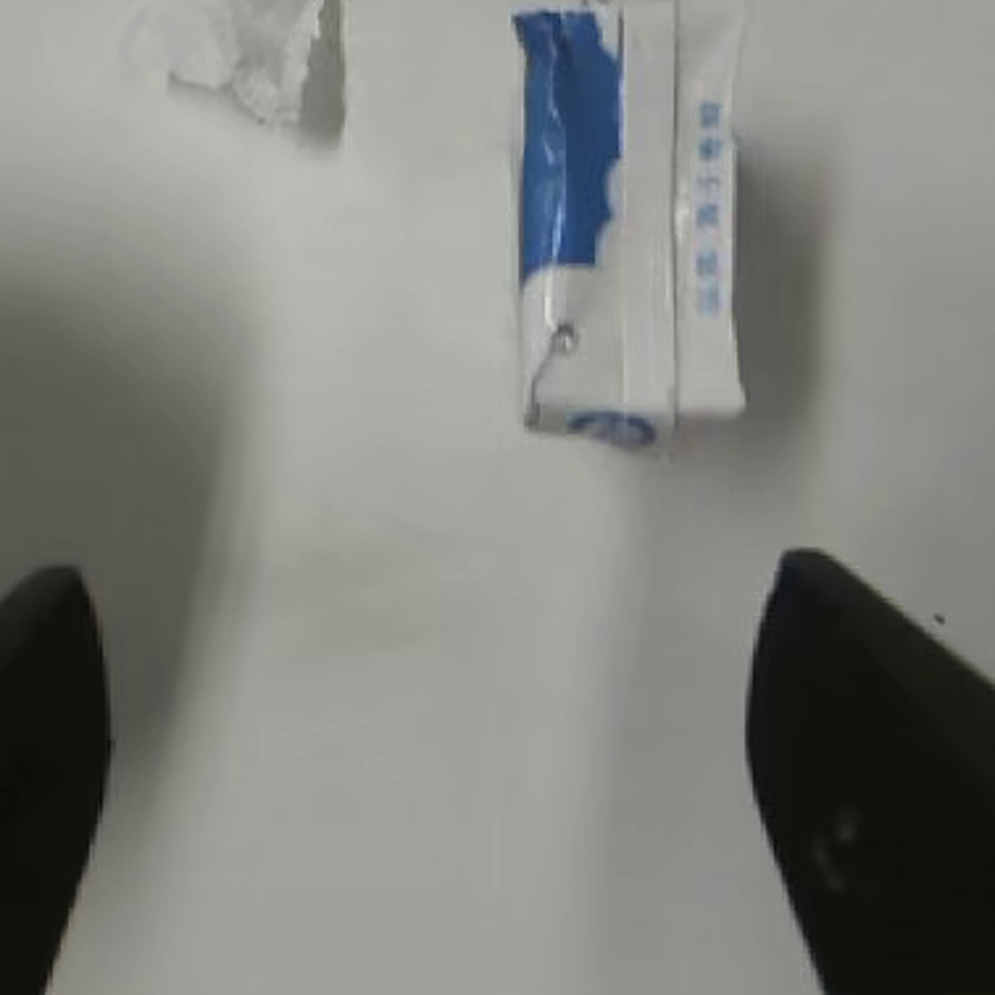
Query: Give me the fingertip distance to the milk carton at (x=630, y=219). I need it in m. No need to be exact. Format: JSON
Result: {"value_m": 0.08}
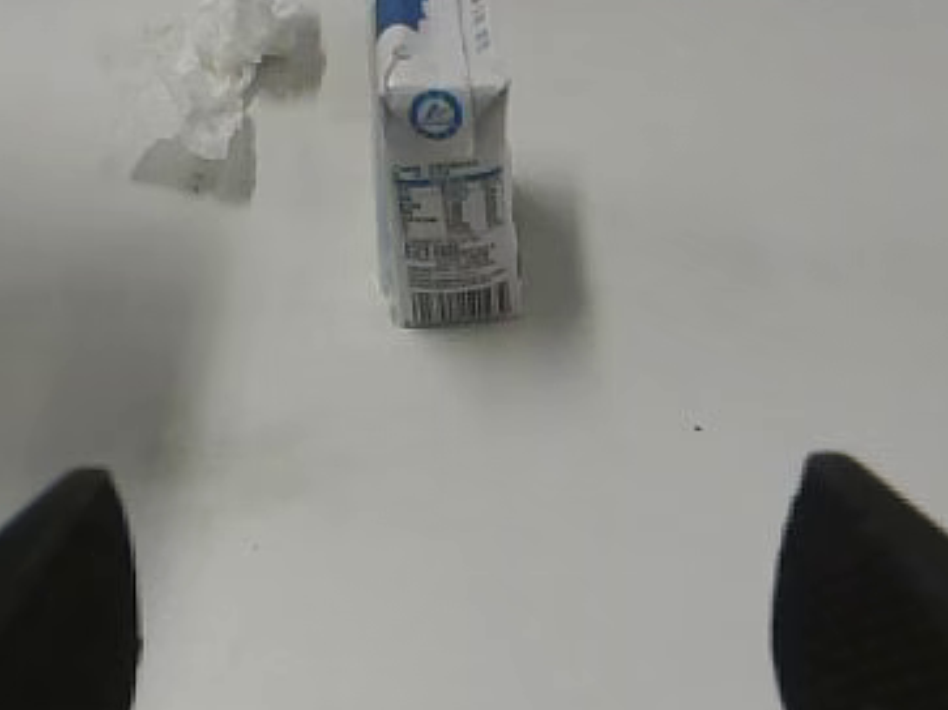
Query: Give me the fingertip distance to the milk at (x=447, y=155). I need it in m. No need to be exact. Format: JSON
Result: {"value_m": 0.21}
